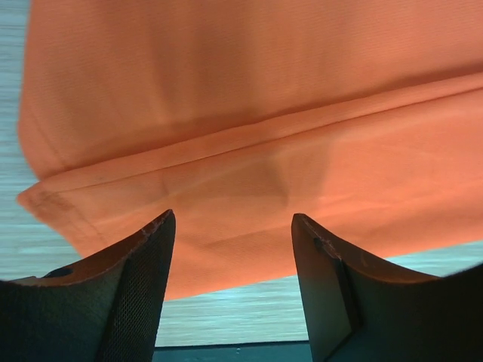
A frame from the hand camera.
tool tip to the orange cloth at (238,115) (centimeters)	5.1
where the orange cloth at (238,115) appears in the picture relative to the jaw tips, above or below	above
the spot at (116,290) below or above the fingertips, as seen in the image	below
